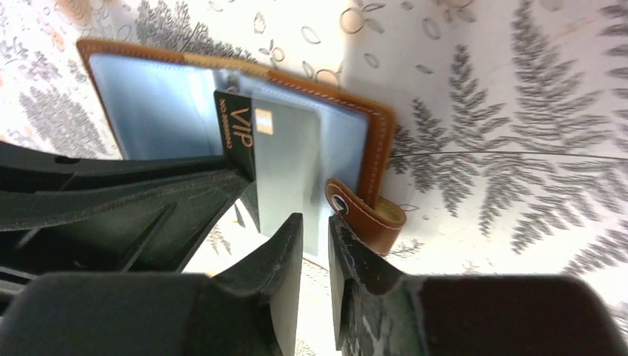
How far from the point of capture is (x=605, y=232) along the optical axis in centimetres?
9.8

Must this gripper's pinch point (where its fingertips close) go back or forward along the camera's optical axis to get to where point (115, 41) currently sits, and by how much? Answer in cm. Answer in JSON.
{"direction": "forward", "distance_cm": 2.7}

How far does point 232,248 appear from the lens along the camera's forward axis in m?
0.237

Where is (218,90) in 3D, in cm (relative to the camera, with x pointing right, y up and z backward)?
(-4.5, 4.1, -14.4)

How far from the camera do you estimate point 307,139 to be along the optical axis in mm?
135

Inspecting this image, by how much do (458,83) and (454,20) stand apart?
1.8cm

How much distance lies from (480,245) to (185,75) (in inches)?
5.80

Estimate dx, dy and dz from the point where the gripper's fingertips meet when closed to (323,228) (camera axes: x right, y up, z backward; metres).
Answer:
(0.004, -0.005, -0.010)

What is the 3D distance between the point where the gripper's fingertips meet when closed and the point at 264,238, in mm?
70

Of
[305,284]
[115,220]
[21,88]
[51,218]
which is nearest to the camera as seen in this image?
[51,218]

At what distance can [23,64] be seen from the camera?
10.84 inches

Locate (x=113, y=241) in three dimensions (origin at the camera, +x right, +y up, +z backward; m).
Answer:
(-0.093, -0.027, -0.145)

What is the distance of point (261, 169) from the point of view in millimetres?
157

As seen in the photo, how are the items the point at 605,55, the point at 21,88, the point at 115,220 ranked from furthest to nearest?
the point at 21,88
the point at 115,220
the point at 605,55

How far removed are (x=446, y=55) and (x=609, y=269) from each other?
87 mm

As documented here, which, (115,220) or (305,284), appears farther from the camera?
(305,284)

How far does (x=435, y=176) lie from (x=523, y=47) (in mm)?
50

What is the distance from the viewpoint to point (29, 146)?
39.5cm

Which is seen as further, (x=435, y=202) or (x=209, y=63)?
(x=209, y=63)

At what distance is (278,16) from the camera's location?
0.122 m

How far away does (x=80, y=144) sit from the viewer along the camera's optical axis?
29.9 centimetres

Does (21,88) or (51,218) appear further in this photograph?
(21,88)

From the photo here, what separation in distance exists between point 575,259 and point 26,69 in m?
0.402

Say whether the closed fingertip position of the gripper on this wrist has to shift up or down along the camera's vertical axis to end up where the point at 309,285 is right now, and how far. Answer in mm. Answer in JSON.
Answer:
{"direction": "down", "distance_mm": 48}

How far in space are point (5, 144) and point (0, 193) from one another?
3.8 centimetres

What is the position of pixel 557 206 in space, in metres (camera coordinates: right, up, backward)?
(0.077, -0.008, -0.102)

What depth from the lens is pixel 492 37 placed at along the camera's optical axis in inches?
3.51
